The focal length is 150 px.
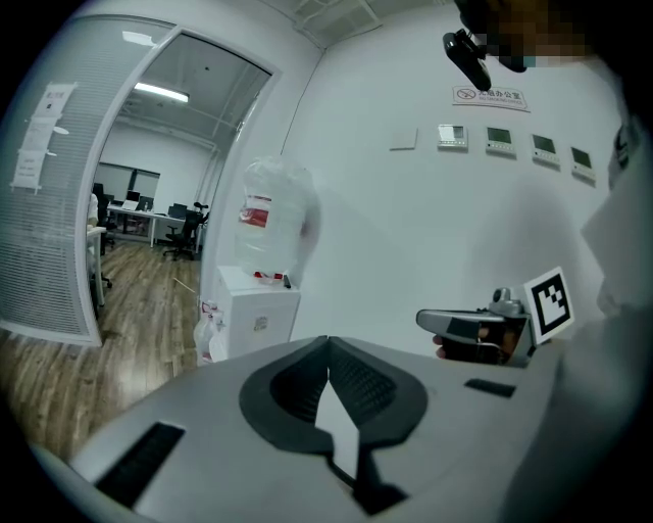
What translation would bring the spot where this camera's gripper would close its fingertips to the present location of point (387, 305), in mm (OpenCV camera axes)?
(166, 70, 298)

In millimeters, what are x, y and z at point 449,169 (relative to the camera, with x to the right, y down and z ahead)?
(332, -249, 310)

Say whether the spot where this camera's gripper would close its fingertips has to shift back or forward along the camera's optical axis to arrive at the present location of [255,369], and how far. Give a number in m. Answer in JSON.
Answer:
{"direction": "back", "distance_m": 0.052}

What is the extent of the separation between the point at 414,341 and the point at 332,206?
1.717 feet

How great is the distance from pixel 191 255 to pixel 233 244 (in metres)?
3.24

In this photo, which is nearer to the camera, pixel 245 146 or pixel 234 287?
pixel 234 287

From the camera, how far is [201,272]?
0.96 metres

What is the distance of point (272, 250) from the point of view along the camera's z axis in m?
0.53

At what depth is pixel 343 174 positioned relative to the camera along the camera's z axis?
1.803ft

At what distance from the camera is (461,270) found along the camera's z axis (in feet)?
0.96

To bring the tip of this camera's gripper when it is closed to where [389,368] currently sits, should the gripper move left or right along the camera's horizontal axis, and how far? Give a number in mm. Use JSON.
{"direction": "right", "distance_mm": 22}

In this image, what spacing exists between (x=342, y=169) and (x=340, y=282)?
0.44 metres

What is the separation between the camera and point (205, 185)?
3.38 meters

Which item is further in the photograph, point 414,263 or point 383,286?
point 383,286

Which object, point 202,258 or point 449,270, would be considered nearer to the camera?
point 449,270

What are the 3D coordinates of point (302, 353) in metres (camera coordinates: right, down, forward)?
(-0.013, 0.053, 0.081)

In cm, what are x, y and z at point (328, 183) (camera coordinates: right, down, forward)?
(1.2, -32.7, 60.1)

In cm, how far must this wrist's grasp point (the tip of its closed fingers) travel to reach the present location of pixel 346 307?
40.3

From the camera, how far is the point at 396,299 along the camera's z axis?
0.39 m

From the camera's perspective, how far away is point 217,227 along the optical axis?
0.94m

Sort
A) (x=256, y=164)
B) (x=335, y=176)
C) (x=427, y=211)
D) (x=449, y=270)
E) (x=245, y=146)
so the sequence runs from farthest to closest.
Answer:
(x=245, y=146) → (x=335, y=176) → (x=256, y=164) → (x=427, y=211) → (x=449, y=270)

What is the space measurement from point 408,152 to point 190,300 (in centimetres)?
235.9

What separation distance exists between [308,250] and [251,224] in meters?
0.25

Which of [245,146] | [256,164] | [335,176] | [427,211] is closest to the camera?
[427,211]

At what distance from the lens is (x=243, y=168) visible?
0.90m

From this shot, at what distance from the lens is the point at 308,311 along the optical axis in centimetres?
61.2

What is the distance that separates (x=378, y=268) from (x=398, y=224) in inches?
5.47
